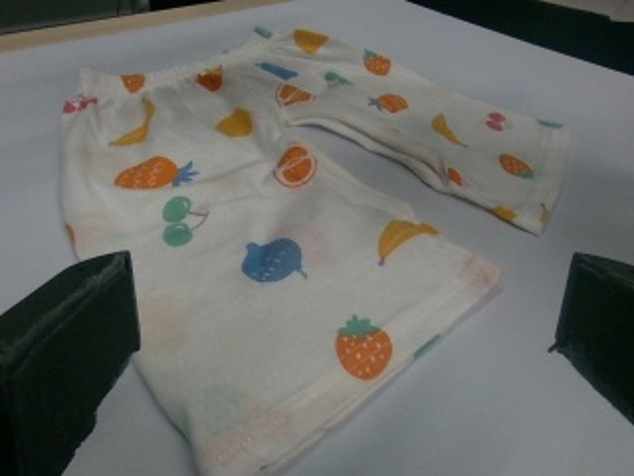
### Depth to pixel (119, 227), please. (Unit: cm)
Measured from the camera, pixel (119, 227) is 20.8 centimetres away.

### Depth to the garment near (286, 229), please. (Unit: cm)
Measured from the camera, the garment near (286, 229) is 21.9 centimetres away.

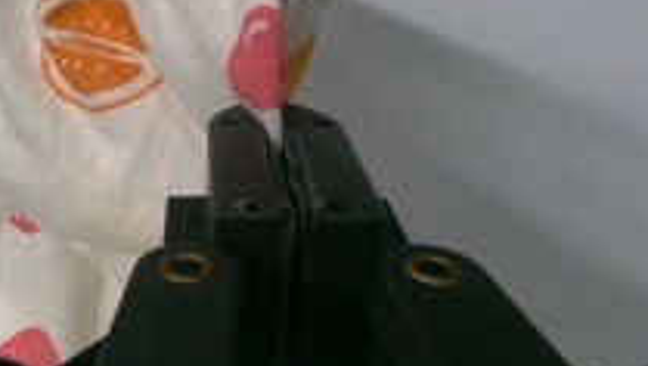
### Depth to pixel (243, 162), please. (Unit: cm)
Measured from the camera, pixel (243, 162) is 8.9 centimetres away.

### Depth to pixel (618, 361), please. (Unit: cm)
Measured from the camera, pixel (618, 361) is 15.4 centimetres away.

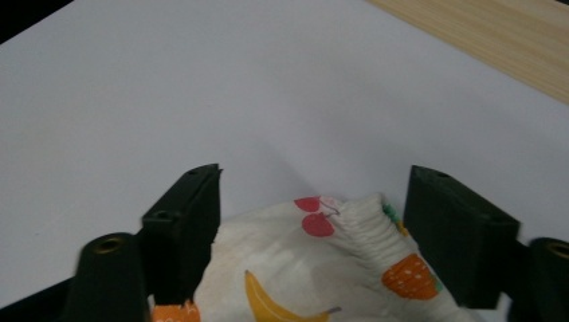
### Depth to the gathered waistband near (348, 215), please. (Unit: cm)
Measured from the camera, the gathered waistband near (348, 215) is 12.5 centimetres away.

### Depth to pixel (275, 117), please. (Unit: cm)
Measured from the camera, pixel (275, 117) is 17.2 centimetres away.

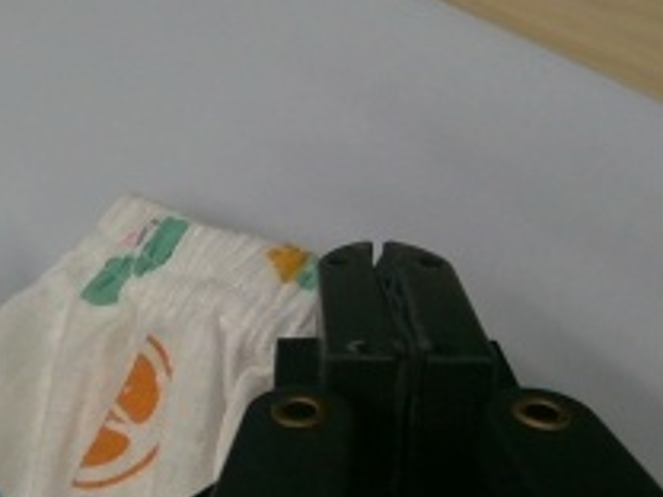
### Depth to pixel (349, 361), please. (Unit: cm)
Measured from the camera, pixel (349, 361) is 8.1 centimetres away.

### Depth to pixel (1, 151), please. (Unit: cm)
Measured from the camera, pixel (1, 151) is 21.7 centimetres away.

